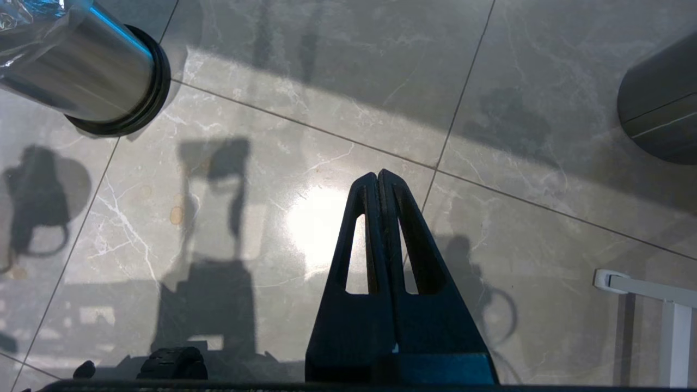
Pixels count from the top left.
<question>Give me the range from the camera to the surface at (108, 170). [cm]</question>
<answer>67.0 cm</answer>
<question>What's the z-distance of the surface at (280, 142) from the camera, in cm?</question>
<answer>65.5 cm</answer>
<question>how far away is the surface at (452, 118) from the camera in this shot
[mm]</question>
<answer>639 mm</answer>
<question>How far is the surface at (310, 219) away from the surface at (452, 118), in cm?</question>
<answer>31.7 cm</answer>
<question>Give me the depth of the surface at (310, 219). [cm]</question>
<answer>63.7 cm</answer>
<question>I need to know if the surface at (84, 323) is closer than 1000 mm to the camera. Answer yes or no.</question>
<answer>yes</answer>
